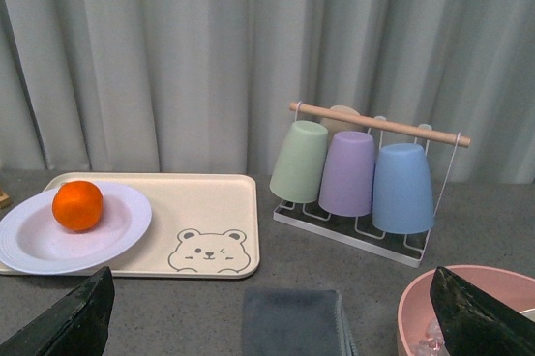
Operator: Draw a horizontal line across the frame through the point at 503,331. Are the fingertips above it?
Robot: Yes.
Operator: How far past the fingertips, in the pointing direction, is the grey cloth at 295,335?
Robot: About 21.9 centimeters.
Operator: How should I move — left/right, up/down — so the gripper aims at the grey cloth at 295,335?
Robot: Shift 6.2 centimeters right and 29.1 centimeters down.
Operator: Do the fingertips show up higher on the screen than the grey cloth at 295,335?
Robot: Yes.
